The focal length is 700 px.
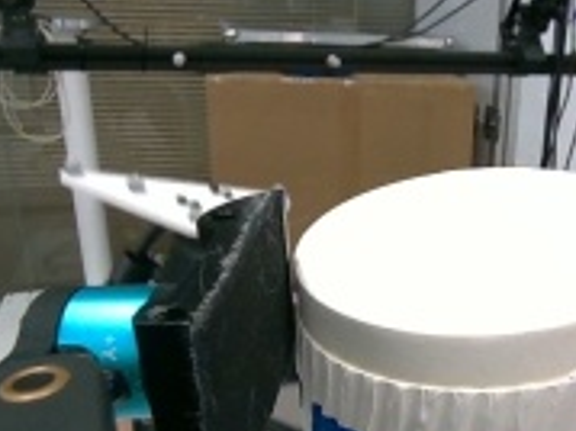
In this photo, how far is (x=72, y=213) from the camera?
2617 mm

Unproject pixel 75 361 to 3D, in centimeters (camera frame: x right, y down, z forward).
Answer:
(-2.2, 1.6, 7.8)

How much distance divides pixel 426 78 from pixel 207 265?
1903mm

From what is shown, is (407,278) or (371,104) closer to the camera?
(407,278)

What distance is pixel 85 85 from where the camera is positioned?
2.11 metres

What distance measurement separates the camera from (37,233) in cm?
261.1

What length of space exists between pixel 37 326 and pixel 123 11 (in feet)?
7.76

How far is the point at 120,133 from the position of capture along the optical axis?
7.968 feet

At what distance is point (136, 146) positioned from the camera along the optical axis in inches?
96.50

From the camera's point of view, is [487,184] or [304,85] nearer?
[487,184]

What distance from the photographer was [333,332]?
0.09 m

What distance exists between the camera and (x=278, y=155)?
1914 mm

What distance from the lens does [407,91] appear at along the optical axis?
190.0 cm

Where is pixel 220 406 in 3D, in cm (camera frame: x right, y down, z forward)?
(-0.7, 2.1, 7.8)

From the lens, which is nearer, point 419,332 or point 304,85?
point 419,332

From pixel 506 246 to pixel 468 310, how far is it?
0.063 feet

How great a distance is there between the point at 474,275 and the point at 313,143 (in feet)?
6.02
